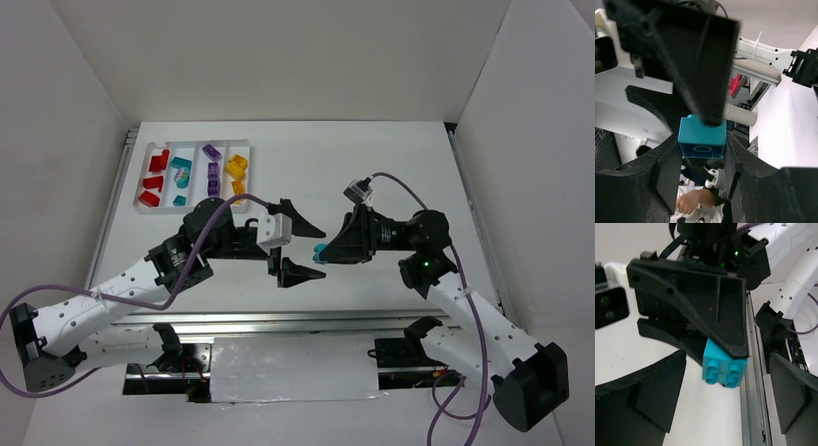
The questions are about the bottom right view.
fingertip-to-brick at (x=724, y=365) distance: 2.0 centimeters.
